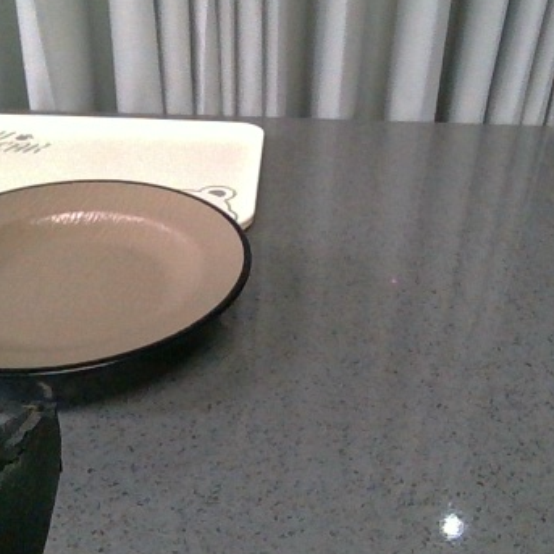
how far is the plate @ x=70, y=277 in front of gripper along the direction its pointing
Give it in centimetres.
29.0
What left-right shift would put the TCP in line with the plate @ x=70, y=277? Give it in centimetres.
left: 13.1
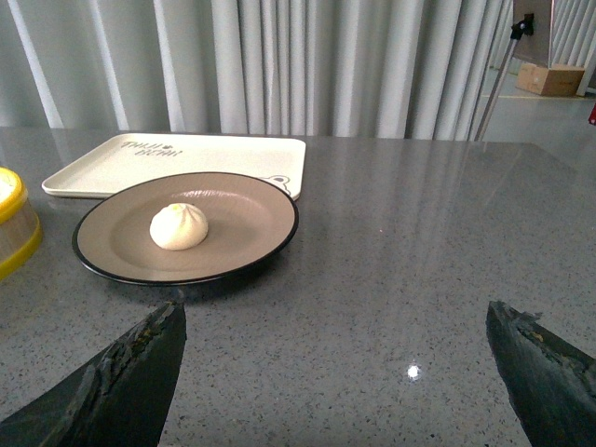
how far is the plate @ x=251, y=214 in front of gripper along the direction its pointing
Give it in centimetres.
30.8
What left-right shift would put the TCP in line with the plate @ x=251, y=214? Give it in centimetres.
left: 6.3
